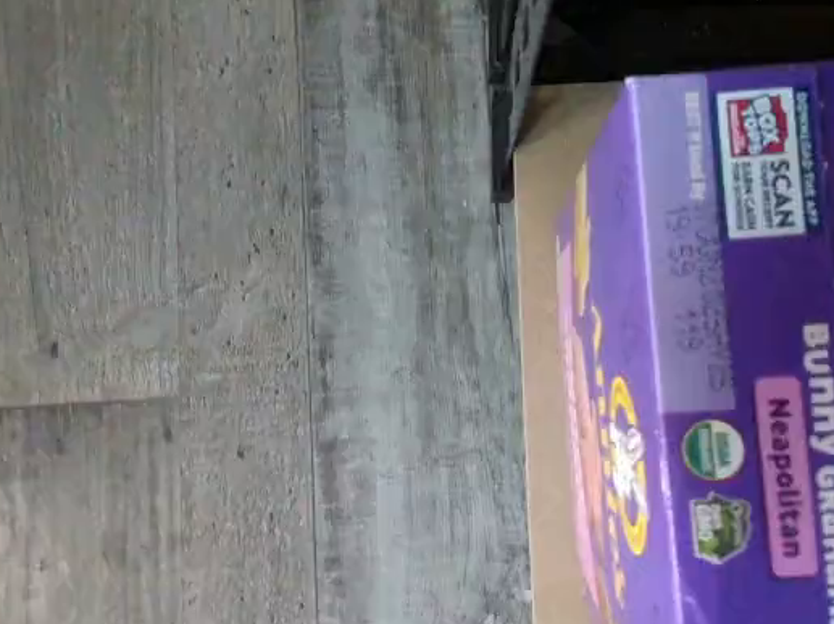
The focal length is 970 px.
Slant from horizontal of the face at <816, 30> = 78 degrees
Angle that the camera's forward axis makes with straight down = 4 degrees
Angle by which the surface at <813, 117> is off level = 1 degree
